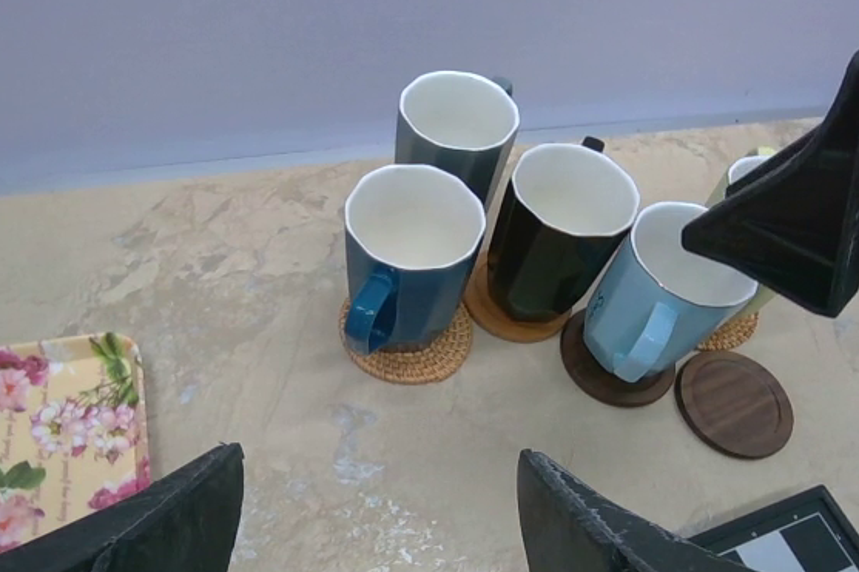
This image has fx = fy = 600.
Question: If a person described the light blue cup at (660, 298) as being to the left of the dark blue cup at (414, 221) here, did they make an error? Format: JSON
Answer: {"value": "yes"}

Question: In this photo, which edge of the dark blue cup at (414, 221) faces toward the light blue cup at (660, 298): left or right? Format: JSON
Answer: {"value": "right"}

